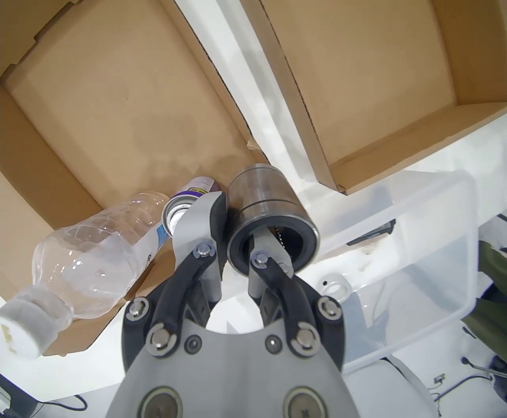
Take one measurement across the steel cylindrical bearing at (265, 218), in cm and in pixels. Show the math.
Actual size ~ 5.2 cm
Edge pixels: (226, 221), (309, 215)
Apparent size = sqrt((309 - 226)**2 + (221 - 215)**2) = 83 px
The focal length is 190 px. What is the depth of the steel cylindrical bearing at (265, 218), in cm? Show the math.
Distance = focal length * actual size / apparent size = 190 * 5.2 / 83 = 11.9 cm
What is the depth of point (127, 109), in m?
0.20
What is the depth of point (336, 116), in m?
0.21
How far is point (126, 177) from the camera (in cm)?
23.0
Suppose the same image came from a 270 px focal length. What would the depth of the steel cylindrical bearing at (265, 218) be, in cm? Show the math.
Distance = focal length * actual size / apparent size = 270 * 5.2 / 83 = 16.9 cm
